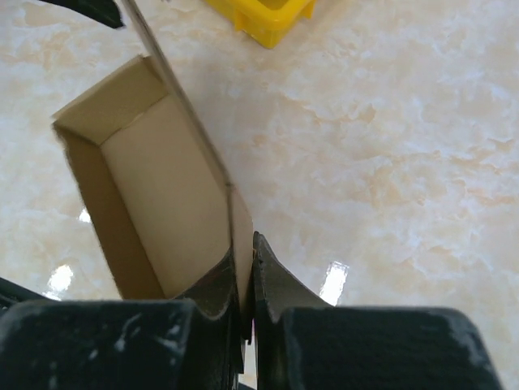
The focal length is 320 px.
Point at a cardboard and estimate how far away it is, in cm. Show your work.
Position in the image: (166, 207)
Edge pixels: (83, 198), (213, 144)
Apparent span = √((213 - 83)² + (198 - 144)²) = 141 px
Real span ≈ 11.7 cm
Depth = focal length · real span / apparent span = 320 · 11.7 / 141 = 26.6 cm
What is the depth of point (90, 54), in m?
0.317
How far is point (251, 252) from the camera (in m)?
0.118
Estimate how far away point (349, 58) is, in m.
0.327
